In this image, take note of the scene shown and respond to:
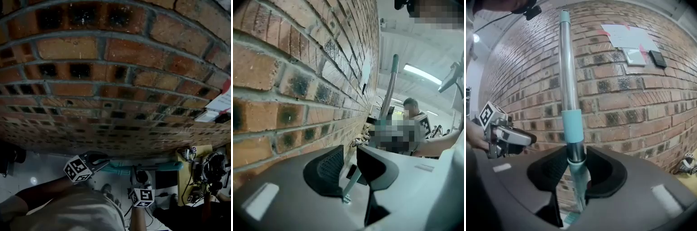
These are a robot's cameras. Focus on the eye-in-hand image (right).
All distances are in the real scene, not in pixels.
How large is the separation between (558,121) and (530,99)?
201mm

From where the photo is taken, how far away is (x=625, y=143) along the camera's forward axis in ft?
0.766

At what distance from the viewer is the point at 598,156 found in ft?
0.227

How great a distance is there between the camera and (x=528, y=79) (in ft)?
0.964

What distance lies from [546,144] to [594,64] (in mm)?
416

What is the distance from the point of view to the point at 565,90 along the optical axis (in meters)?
0.081

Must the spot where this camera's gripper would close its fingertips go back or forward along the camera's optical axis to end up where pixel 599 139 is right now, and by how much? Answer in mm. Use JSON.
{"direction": "forward", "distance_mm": 143}

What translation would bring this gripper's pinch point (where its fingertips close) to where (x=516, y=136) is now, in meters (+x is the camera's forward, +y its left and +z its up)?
(0.016, 0.146, -0.002)

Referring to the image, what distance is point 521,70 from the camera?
0.989 feet

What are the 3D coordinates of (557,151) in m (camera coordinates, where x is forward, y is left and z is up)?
(0.077, 0.030, -0.045)

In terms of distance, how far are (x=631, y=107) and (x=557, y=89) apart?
0.993 ft

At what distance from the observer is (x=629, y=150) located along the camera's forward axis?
23.2 centimetres

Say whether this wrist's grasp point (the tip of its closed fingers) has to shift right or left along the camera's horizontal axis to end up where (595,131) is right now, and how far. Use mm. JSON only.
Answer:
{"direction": "right", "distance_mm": 64}

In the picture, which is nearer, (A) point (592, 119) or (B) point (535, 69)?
(A) point (592, 119)

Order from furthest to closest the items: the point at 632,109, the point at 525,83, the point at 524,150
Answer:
the point at 524,150 > the point at 525,83 > the point at 632,109

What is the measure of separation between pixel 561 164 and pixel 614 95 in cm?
25.0

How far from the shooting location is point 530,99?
0.297m

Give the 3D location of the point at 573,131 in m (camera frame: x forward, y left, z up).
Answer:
(0.084, 0.010, -0.020)

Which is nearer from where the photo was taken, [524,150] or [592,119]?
[592,119]

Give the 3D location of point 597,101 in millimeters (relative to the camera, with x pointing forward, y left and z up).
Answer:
(242, -57, 51)

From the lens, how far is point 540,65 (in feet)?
0.898

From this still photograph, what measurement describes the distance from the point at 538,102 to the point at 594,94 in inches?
10.03

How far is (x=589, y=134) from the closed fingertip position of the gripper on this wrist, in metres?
0.156

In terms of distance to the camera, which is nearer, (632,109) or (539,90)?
(632,109)

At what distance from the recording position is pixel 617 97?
0.227m

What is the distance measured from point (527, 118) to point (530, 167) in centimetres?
36.7

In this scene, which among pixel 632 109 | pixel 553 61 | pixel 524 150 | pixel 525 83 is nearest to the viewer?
pixel 632 109
